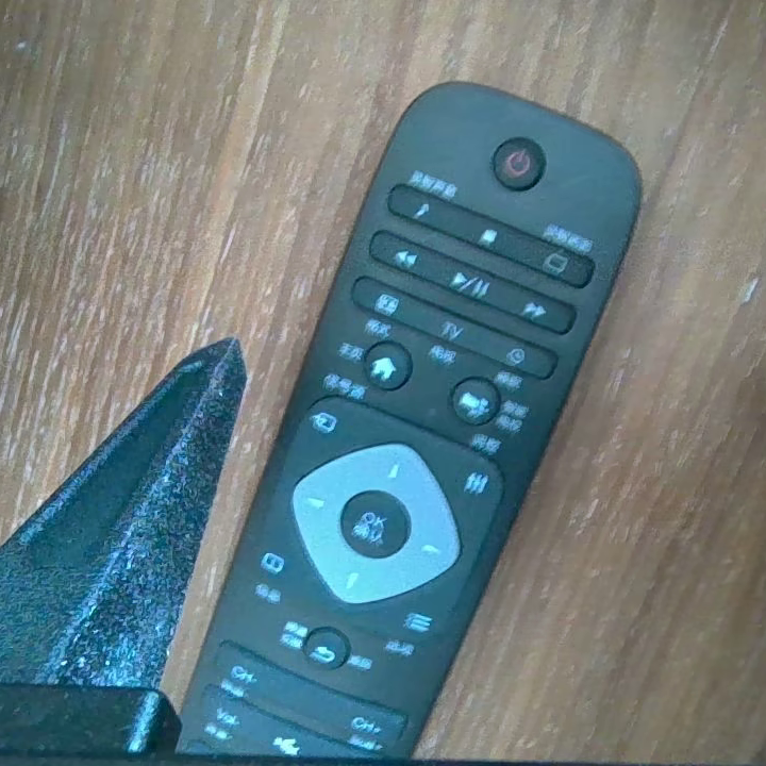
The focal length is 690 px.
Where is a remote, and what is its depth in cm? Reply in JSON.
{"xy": [403, 459], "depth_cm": 13.0}
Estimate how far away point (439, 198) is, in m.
0.124
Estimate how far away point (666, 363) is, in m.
0.143
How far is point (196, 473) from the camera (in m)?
0.102
